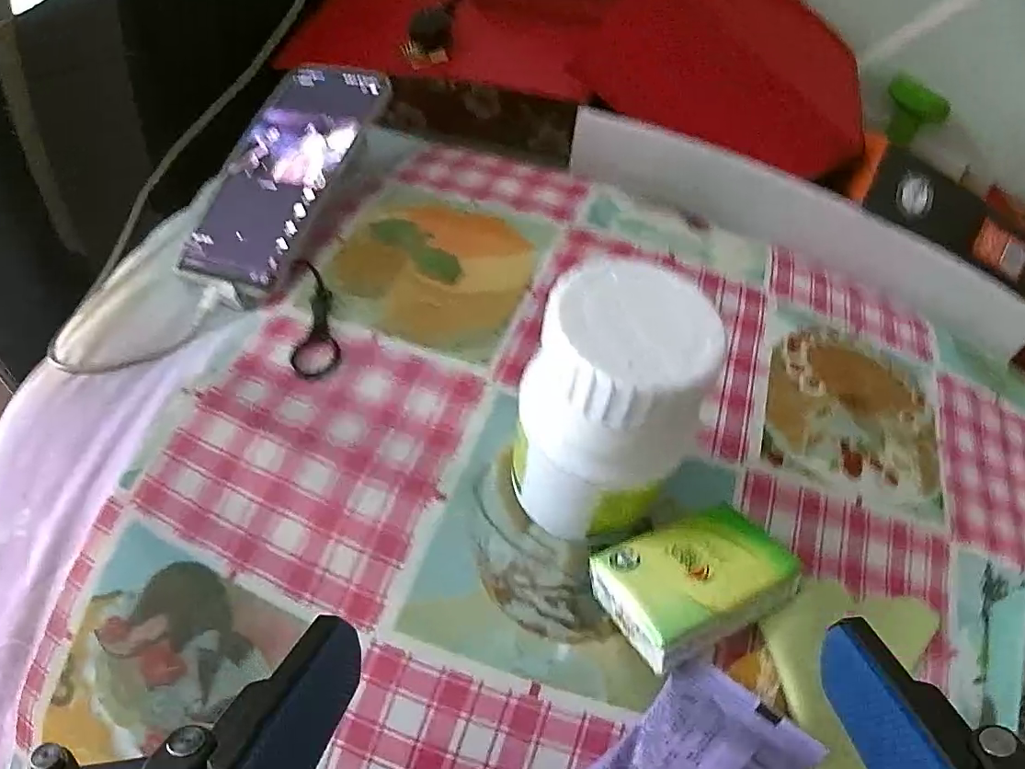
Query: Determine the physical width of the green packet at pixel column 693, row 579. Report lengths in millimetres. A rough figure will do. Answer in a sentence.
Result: Width-wise, the green packet at pixel column 693, row 579 comes in at 65 millimetres.
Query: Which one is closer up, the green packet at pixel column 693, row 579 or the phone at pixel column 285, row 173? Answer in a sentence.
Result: In this photo, of the green packet at pixel column 693, row 579 and the phone at pixel column 285, row 173, the one closer to the camera is the green packet.
